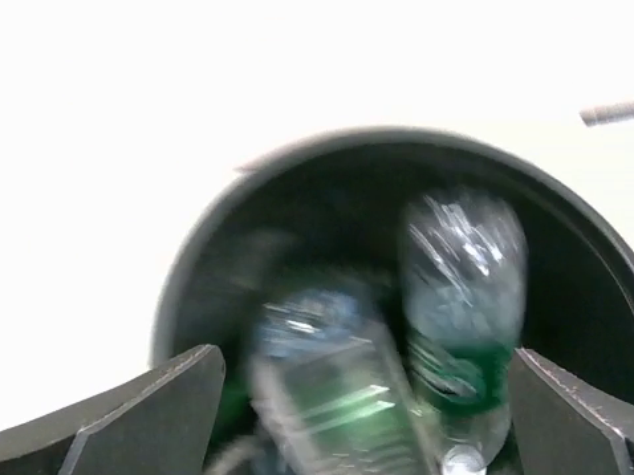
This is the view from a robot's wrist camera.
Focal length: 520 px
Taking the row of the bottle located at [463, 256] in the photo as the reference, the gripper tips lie below it.
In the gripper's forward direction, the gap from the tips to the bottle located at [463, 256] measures 15.1 cm.
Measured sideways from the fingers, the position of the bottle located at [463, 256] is 5.7 cm to the right.
